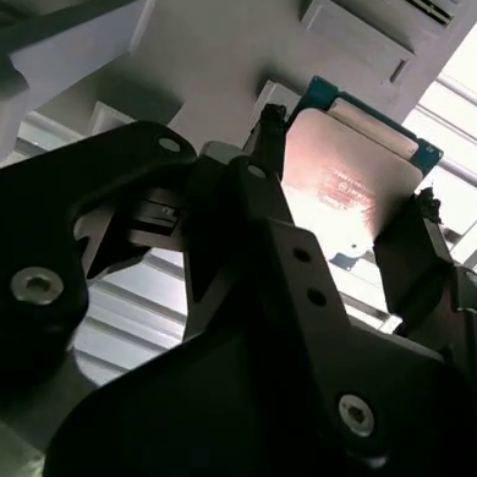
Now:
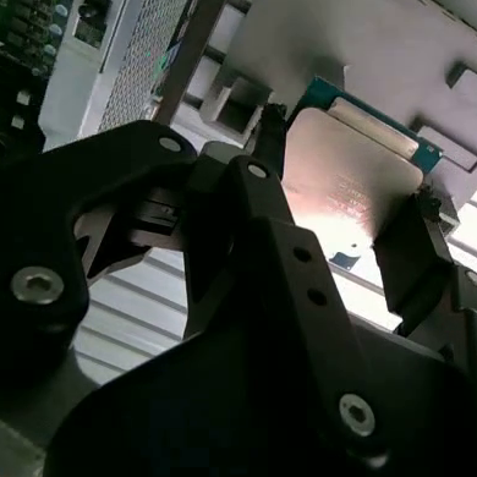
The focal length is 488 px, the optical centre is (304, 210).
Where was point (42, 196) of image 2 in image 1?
on the gripper
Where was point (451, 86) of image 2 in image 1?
[305, 22]
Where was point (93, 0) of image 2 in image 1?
out of view
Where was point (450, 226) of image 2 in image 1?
hidden
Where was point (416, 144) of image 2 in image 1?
moved
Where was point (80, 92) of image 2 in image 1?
out of view
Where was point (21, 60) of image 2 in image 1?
out of view
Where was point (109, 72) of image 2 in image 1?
out of view
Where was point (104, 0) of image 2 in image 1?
out of view
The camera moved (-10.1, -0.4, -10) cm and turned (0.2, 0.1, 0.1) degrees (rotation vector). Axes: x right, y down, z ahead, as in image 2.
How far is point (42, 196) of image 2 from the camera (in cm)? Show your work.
In image 1: it moves with the camera, so can't triangulate
Estimated depth ≈ 7.8 cm
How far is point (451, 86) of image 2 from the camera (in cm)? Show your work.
In image 1: (305, 22)
Lens distortion: small
Corrected for the turn = (305, 22) rotated by (-0.2, -0.1, -0.1) degrees = (304, 24)
Disparity in x = 304 − 451 = -147 px
Pixels from centre = 304 − 304 = 0 px
Depth = (focal length × move right − pixels from centre × move ahead) / disparity = (488 × (-10.1) − 0 × (-10)) / (-147) = (-4928.8 − 0) / (-147) = -4928.8 / (-147) = 33.5 cm
